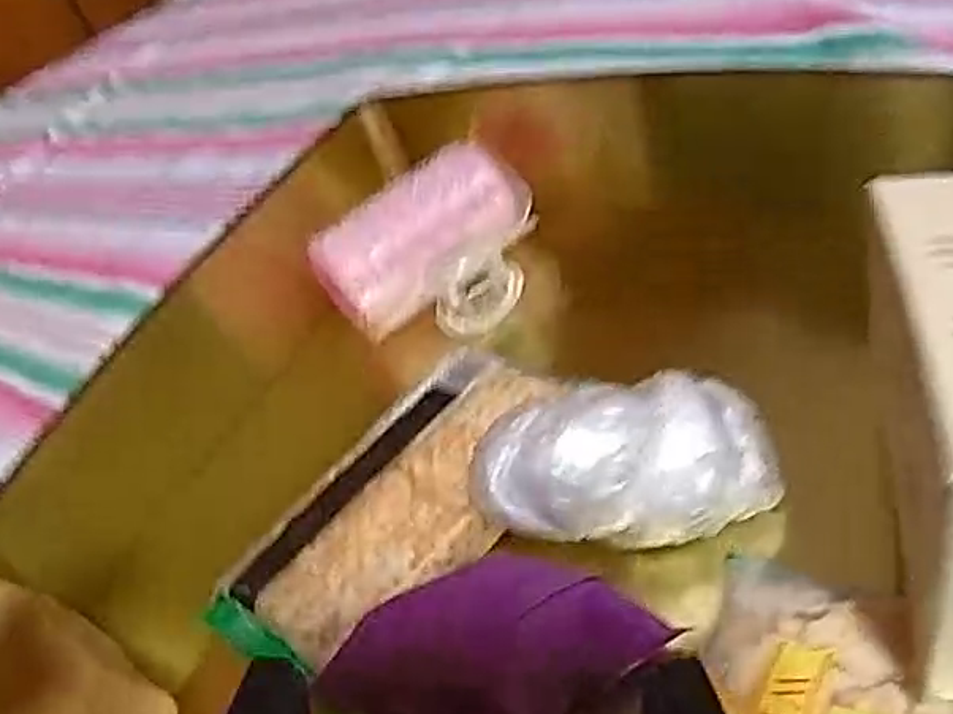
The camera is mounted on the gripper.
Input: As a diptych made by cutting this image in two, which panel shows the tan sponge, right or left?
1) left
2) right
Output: 1
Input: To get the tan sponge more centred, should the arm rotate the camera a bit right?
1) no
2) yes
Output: 1
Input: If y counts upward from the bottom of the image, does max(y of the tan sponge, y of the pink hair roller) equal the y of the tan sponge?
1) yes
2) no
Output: 2
